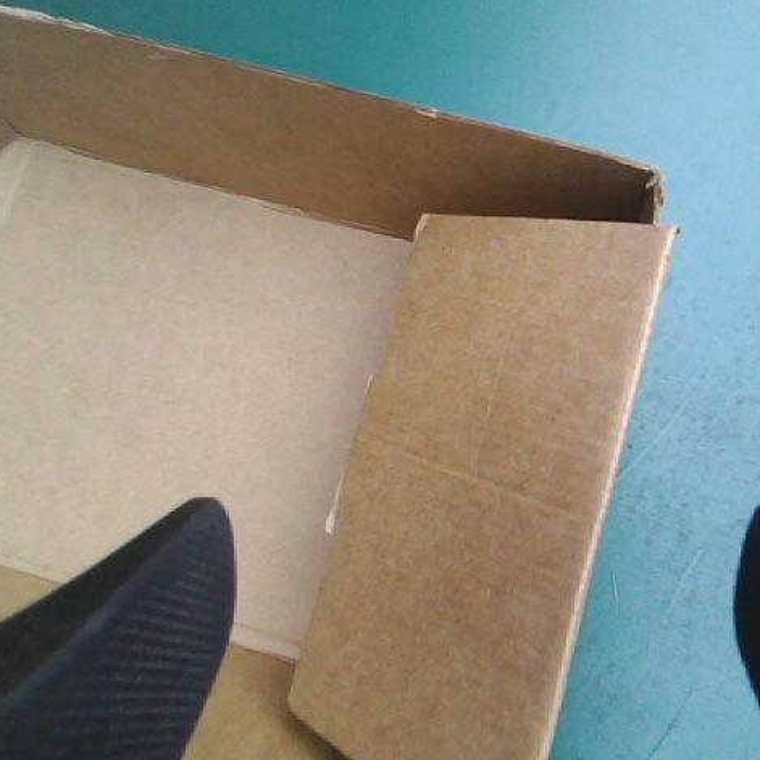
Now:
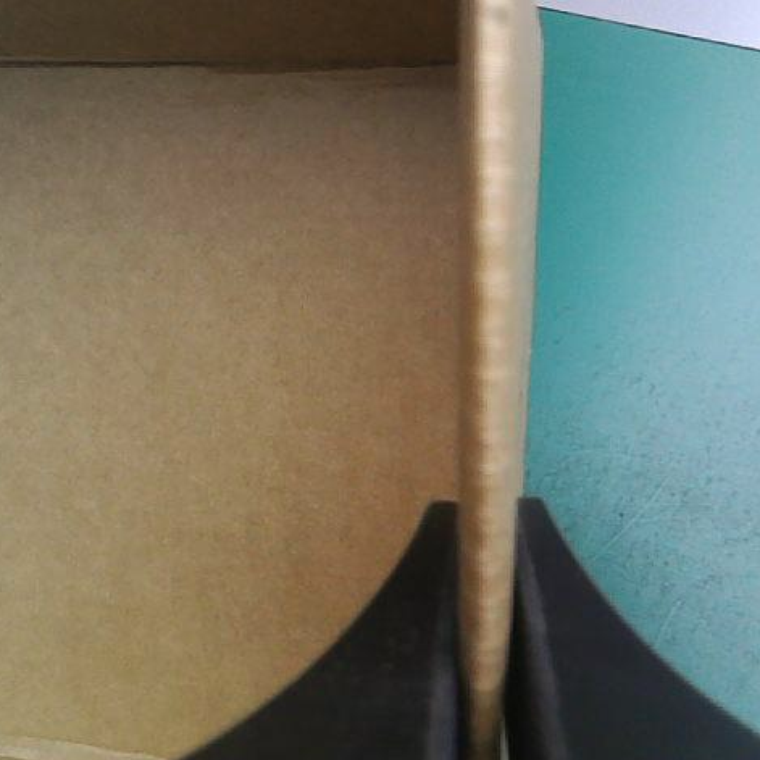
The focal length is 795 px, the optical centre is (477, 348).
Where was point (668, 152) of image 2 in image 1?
out of view
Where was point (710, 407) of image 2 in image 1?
[743, 306]
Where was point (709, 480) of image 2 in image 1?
[739, 400]
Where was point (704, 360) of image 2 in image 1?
[736, 243]
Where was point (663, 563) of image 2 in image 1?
[682, 506]
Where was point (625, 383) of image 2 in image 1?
hidden
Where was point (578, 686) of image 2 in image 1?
on the gripper
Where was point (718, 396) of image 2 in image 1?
[754, 291]
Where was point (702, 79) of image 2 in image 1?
out of view
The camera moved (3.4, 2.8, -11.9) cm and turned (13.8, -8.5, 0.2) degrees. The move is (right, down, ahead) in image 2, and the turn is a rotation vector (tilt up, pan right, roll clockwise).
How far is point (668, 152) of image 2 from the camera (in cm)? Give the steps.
Match in image 1: out of view, so can't triangulate
Depth: about 49.4 cm
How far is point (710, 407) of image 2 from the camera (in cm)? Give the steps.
Match in image 1: (743, 306)
Lens distortion: small
With the camera's turn undone = (743, 306) rotated by (-13.8, 8.5, -0.2) degrees = (889, 502)
Shift in x = 889 - 710 = 179 px
Pixels from centre = 889 - 477 = 412 px
Depth = (focal length * move right - pixels from centre * move ahead) / shift = (795 * 3.4 - 412 * (-11.9)) / 179 = (2703 - (-4902.8)) / 179 = 7605.8 / 179 = 42.5 cm
